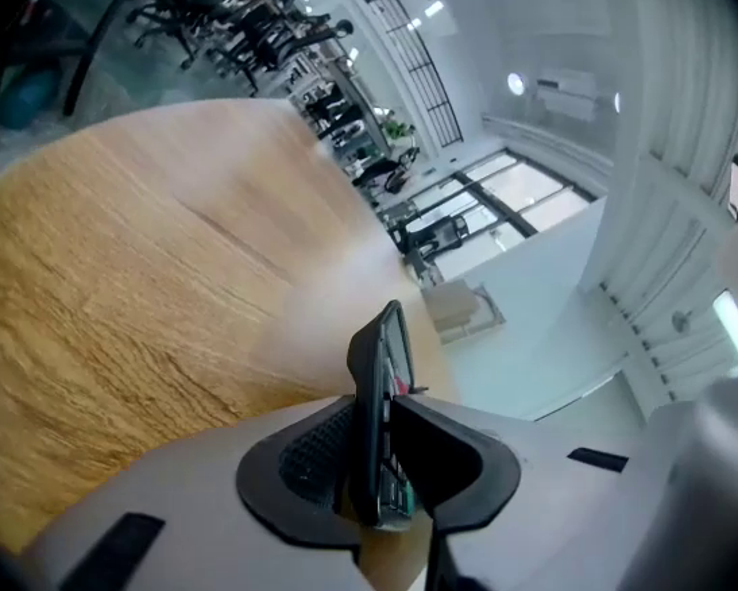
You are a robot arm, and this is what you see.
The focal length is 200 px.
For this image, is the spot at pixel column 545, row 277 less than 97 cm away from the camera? no
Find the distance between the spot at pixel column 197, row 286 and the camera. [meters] Roughly 0.096 m from the viewpoint.
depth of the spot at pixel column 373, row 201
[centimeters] Roughly 503.8 cm.
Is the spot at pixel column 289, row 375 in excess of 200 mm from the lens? no
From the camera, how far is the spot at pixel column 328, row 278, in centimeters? 24.1 cm, roughly.
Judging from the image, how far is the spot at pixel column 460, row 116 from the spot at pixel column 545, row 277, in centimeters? Approximately 537.4 cm.
